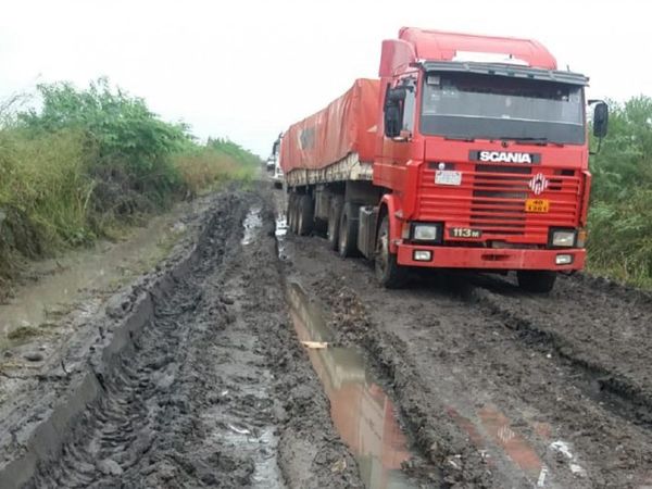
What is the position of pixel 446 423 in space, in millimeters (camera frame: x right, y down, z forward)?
(838, 1248, 5301)

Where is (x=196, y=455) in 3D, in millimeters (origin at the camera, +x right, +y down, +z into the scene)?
(-791, 1287, 4625)

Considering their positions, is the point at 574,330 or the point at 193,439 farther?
the point at 574,330

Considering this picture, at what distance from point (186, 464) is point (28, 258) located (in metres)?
7.77

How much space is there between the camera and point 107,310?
8.00 m

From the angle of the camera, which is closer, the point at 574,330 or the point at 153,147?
the point at 574,330

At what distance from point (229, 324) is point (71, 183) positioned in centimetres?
710

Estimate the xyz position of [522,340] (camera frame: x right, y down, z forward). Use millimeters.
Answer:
(2017, 989, 7809)

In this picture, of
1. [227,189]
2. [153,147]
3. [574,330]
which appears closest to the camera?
[574,330]

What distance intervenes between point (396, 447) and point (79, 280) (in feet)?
22.4

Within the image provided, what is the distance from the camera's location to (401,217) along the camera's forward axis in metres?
9.52

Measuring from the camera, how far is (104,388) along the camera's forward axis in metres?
5.76

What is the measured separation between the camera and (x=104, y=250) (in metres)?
13.8

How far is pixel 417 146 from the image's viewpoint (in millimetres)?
9172

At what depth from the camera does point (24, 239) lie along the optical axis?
36.7 ft

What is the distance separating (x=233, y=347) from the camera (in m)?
7.37

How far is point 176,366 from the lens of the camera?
6.44 m

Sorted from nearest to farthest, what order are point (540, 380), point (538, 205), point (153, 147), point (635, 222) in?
point (540, 380), point (538, 205), point (635, 222), point (153, 147)

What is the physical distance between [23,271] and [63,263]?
132 cm

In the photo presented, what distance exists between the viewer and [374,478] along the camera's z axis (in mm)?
4641

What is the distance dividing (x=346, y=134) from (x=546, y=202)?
4503 mm

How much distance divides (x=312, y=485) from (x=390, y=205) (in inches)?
233

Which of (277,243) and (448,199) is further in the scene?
(277,243)
